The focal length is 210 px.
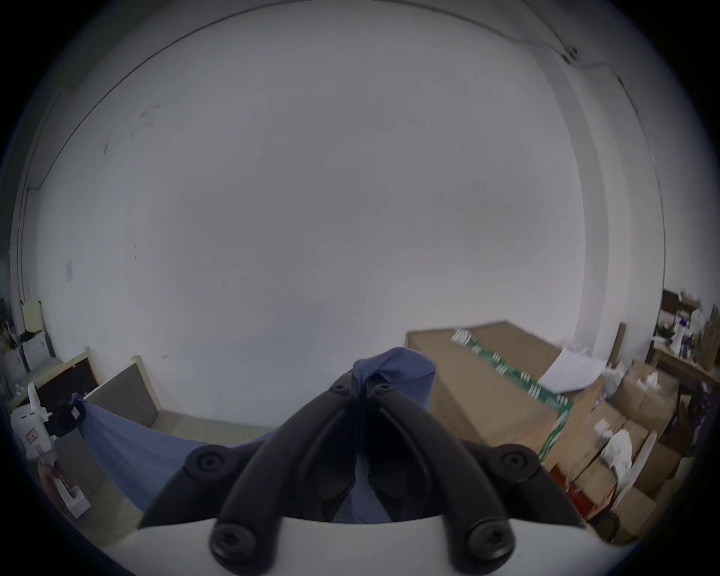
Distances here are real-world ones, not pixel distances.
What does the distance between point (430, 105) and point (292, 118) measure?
0.626 meters

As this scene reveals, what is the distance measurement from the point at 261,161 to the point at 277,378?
93.2cm

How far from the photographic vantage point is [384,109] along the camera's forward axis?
0.702 m

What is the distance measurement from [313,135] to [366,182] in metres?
0.303

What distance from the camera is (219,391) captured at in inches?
33.30

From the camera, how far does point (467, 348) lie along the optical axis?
2.335ft

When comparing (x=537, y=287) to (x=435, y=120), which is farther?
(x=537, y=287)

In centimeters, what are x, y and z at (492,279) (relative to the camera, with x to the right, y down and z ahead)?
(62.8, -4.1, 88.0)

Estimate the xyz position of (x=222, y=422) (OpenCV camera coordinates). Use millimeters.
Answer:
(-757, 739, 865)

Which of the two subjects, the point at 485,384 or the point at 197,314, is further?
the point at 197,314

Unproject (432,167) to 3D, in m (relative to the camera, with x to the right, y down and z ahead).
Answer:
(0.307, -0.510, 0.770)

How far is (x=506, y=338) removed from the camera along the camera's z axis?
74.7cm

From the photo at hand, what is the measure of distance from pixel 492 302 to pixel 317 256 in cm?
83.4

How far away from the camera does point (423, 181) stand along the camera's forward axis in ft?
2.553

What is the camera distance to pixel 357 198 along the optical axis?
2.527 ft

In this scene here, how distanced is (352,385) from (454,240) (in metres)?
0.875

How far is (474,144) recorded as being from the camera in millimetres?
761

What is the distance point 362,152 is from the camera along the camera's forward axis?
2.416 feet

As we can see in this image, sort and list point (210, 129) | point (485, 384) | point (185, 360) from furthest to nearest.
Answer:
point (185, 360), point (210, 129), point (485, 384)

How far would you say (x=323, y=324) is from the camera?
839 mm

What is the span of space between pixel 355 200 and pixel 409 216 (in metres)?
0.222

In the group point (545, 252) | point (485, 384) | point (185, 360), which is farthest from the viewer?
point (545, 252)
